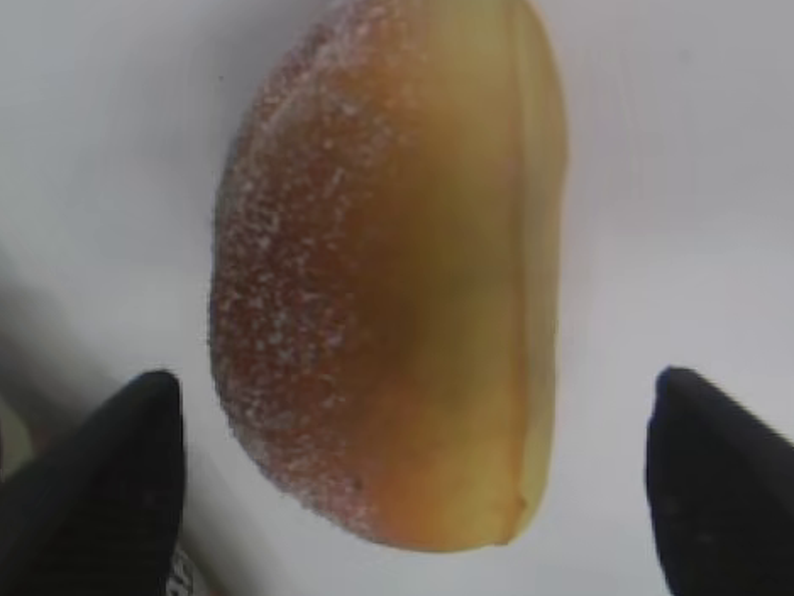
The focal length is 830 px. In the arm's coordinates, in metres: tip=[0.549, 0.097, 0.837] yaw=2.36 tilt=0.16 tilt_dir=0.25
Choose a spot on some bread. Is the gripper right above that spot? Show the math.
Bread: at (391, 248)
Going straight down, the gripper lands at: (420, 386)
Gap right in the image ~ -0.005 m
Gap up in the image ~ 0.022 m
Image right, in the arm's axes = (cos(yaw), sin(yaw)) = (cos(2.36), sin(2.36)) = (-0.710, 0.704)
Image up, in the arm's axes = (-sin(yaw), cos(yaw)) = (-0.704, -0.710)
Move = gap right * image right + gap up * image up = -0.005 * (-0.710, 0.704) + 0.022 * (-0.704, -0.710) = (-0.012, -0.019) m
Goal = tip + move = (0.549, 0.097) + (-0.012, -0.019) = (0.537, 0.078) m
Distance to move = sqrt((-0.012)**2 + (-0.019)**2) = 0.022 m
Lined up (within 0.02 m)? 0.022 >= 0.02, so no
